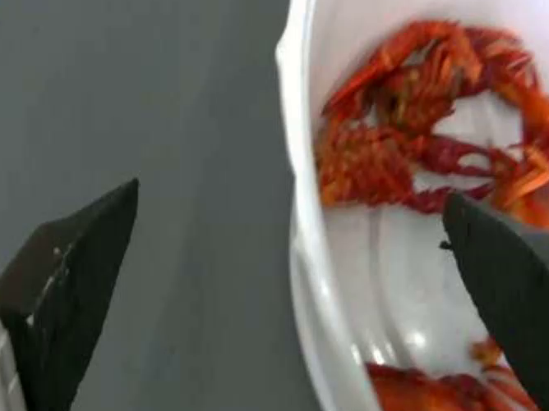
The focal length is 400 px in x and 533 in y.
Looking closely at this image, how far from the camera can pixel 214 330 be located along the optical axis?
178mm

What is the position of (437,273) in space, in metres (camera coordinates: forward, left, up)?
(0.197, -0.079, -0.025)

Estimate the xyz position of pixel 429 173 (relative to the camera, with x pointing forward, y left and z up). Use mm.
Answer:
(205, -78, 12)

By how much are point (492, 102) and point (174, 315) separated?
178mm

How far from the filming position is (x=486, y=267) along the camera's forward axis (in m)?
0.11

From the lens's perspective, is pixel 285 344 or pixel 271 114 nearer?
pixel 285 344

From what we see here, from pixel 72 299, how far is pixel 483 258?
104 millimetres

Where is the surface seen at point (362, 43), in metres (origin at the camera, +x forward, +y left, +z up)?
(0.189, -0.041, 0.057)

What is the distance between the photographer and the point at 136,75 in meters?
0.21

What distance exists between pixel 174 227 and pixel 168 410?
61 millimetres

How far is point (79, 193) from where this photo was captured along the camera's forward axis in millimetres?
185

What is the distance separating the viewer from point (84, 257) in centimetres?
9.4

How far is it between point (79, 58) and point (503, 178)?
0.22 metres

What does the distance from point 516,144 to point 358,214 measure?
3.35 inches

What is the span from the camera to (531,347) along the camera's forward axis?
0.09 metres

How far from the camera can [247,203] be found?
198 mm

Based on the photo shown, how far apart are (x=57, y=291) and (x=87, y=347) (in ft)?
0.06

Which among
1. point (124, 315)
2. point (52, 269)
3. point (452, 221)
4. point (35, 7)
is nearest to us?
point (52, 269)

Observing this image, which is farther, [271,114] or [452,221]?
[271,114]

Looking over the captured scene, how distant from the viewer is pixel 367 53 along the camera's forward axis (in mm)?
195

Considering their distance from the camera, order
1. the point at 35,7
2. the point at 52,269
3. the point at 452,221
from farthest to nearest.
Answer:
1. the point at 35,7
2. the point at 452,221
3. the point at 52,269

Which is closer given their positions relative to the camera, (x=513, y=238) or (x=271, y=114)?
(x=513, y=238)

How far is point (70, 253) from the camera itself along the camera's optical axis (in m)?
0.09
